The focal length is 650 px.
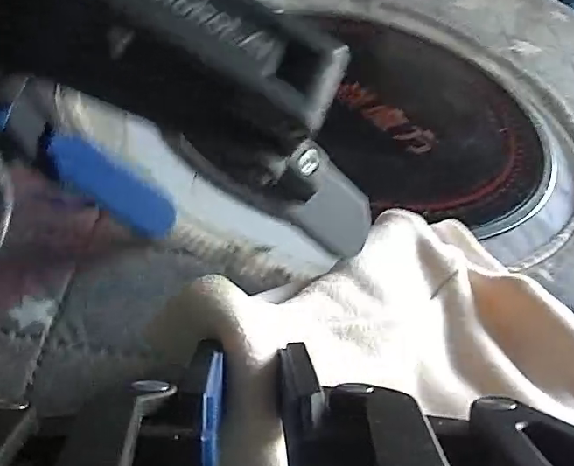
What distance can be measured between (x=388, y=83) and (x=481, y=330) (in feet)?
0.699

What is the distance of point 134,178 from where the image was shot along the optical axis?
8.94 inches

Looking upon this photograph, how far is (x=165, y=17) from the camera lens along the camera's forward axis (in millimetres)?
108

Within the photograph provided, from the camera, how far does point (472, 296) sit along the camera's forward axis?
21.5 cm

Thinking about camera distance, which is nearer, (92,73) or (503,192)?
(92,73)

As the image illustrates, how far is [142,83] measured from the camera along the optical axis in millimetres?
120

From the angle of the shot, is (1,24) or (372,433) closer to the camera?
(372,433)

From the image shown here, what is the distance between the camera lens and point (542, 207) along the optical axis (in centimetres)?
31.2

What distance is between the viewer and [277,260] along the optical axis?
252mm

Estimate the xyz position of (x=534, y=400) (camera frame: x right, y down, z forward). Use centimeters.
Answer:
(7.4, 5.1, 18.1)

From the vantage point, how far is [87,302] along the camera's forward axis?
21.9cm

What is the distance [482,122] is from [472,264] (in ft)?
0.522

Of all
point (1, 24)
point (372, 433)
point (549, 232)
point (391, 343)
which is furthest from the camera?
point (549, 232)

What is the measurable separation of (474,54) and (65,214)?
30.9 centimetres

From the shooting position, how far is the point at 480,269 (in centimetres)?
22.7

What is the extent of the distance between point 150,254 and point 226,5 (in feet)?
0.479

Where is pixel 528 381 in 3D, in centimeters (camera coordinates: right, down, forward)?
(7.6, 4.7, 19.1)
